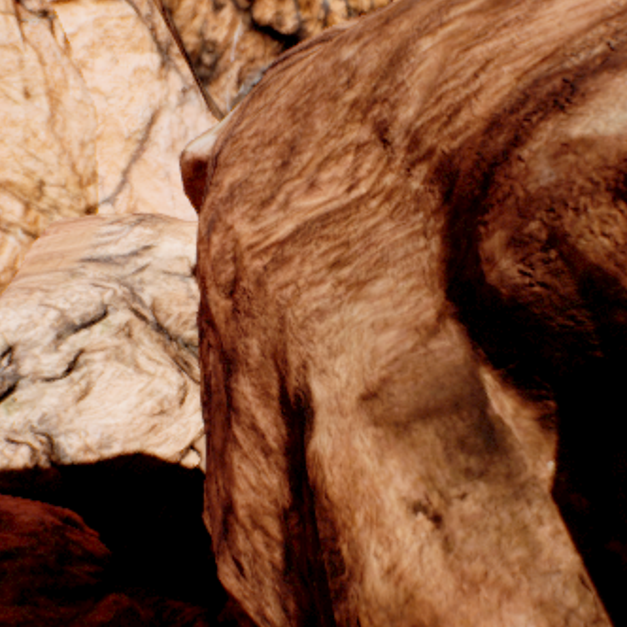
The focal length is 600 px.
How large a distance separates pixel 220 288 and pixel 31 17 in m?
18.6

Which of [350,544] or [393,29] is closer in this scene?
[350,544]

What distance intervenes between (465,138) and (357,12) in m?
27.4

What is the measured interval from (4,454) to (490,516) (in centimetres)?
1374

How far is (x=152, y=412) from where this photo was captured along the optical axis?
654 inches

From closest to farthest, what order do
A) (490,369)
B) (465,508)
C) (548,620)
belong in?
(548,620)
(465,508)
(490,369)

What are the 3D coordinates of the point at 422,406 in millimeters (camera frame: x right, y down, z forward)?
(770, 658, 4212)

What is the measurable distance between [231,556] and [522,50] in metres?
6.09

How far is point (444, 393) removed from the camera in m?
4.22

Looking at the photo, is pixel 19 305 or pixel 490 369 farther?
pixel 19 305

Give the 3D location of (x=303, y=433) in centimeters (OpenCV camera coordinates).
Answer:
(-8, 99, 502)

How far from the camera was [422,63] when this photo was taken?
551 cm

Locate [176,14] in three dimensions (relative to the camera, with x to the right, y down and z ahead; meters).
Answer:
(-5.38, -11.87, 24.23)

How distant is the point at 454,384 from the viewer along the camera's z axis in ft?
13.9

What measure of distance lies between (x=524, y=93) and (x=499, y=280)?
5.34ft

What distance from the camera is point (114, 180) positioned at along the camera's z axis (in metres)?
21.4

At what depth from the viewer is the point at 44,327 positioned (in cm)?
1543

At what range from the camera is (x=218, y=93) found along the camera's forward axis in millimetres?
27276

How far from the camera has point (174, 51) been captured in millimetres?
22455

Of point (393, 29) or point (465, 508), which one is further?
point (393, 29)

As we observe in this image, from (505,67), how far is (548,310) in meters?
2.31

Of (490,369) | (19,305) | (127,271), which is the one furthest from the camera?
(127,271)

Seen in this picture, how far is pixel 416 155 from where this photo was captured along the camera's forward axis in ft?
17.2
